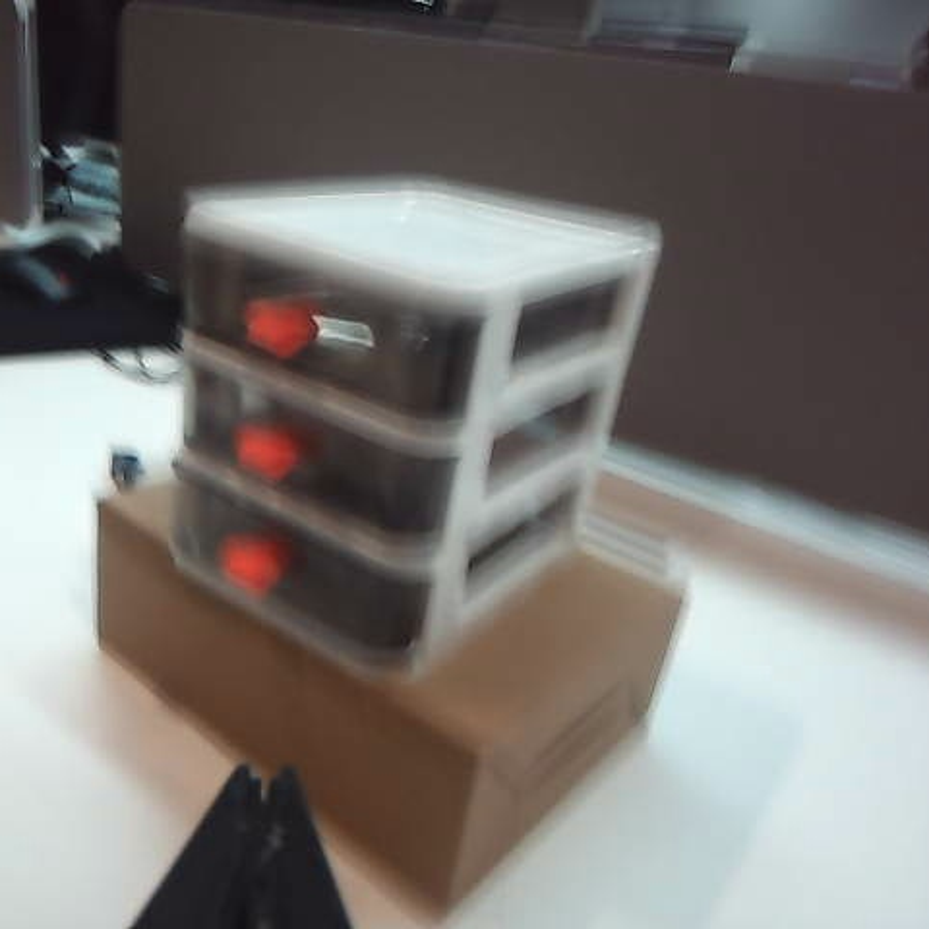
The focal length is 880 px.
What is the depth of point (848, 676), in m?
0.522
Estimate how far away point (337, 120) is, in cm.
83.6
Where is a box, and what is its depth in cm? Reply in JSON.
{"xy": [430, 769], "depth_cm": 31.3}
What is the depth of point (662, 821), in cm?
40.2
